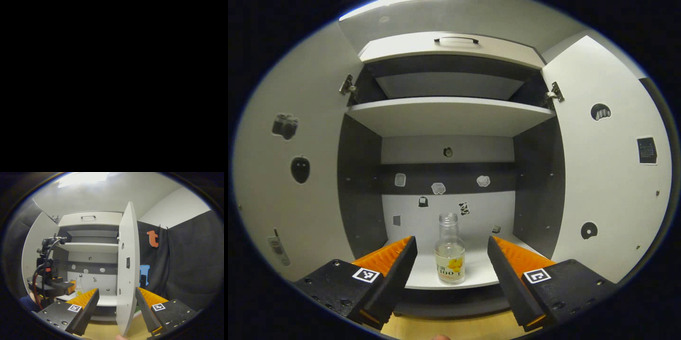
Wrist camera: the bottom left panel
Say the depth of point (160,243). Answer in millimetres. 839 millimetres.
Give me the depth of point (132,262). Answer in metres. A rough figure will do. 0.21 metres.
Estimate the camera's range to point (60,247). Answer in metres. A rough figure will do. 0.51 metres.
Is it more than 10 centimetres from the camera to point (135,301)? Yes.
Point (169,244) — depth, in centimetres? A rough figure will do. 82 centimetres.
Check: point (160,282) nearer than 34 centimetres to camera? No.
